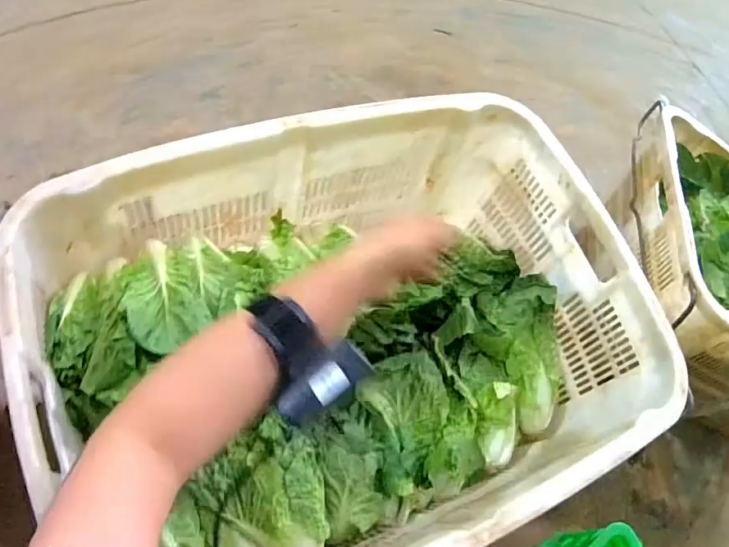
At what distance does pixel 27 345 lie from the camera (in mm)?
382

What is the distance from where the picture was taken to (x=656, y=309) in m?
0.537

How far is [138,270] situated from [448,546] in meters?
0.422

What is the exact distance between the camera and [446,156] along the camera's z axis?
2.296 feet

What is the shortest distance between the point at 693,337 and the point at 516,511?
1.537 ft

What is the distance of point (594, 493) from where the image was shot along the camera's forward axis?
0.815 metres

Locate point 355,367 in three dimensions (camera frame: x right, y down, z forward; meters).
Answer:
(-0.006, 0.066, 0.350)

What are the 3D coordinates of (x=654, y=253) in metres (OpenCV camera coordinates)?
(0.470, -0.048, 0.721)

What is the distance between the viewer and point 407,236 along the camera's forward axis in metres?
0.399

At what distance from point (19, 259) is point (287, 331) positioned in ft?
0.950

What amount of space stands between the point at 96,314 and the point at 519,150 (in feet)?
1.895

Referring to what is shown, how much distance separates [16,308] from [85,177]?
0.496ft

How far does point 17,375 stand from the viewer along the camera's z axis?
1.144 ft

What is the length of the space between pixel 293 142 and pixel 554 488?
45.1 centimetres

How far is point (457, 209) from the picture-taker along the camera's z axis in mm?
817

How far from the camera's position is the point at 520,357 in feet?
2.203

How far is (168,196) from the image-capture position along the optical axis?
0.538 meters

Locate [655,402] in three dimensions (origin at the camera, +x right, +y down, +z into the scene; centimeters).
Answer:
(36.0, 14.2, 52.7)
